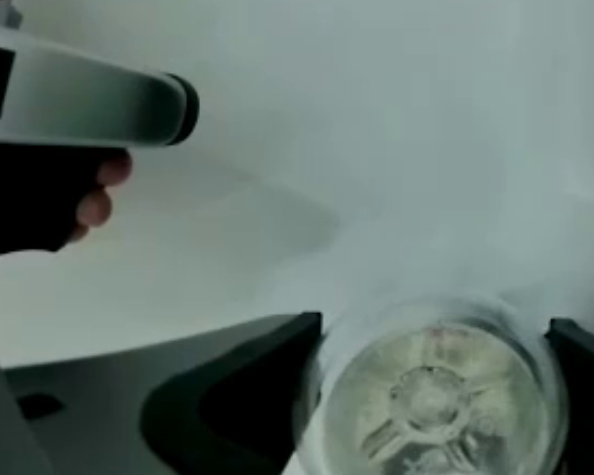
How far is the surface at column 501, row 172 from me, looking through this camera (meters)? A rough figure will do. ~0.30 meters
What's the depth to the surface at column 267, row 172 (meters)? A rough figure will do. ~0.26 meters
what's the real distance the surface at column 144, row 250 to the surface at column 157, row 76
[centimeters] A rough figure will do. ~20 centimeters
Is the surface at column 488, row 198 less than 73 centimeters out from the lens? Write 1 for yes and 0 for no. 1
